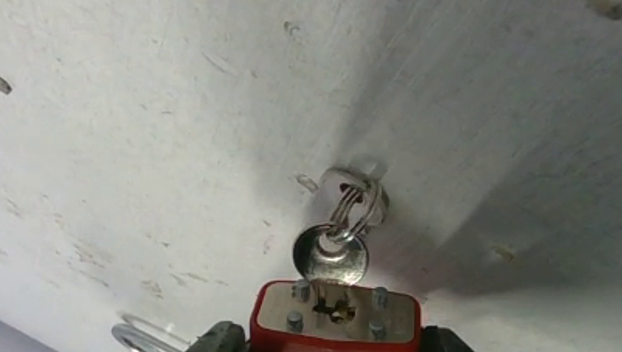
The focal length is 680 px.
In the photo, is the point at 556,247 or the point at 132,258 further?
the point at 132,258

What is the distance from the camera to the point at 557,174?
0.10 m

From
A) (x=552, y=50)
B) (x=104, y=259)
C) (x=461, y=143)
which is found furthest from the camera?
(x=104, y=259)

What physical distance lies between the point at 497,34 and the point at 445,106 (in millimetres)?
17

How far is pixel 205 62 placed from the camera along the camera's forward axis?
12.2 cm

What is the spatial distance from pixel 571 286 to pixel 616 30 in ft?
0.20

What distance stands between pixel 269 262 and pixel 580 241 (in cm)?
9.8

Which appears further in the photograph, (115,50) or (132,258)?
(132,258)

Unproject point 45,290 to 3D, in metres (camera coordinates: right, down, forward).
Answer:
(-0.159, 0.070, 0.408)

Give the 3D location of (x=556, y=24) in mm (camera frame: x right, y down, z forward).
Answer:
(28, -18, 79)

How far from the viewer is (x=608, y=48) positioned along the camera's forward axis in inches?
3.05

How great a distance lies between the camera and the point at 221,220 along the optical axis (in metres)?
0.18

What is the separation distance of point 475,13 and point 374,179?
0.05m

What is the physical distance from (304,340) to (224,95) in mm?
48

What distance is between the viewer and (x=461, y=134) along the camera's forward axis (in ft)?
0.34

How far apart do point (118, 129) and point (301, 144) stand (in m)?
0.06

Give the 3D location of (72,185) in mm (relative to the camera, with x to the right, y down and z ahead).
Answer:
(-74, 3, 215)

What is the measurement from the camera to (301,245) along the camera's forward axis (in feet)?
0.45

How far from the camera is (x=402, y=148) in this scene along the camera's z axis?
113mm

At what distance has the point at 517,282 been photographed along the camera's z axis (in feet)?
0.43

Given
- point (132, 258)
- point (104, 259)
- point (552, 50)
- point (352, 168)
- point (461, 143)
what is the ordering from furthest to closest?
1. point (104, 259)
2. point (132, 258)
3. point (352, 168)
4. point (461, 143)
5. point (552, 50)

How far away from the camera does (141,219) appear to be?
210mm

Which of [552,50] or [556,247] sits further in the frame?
[556,247]
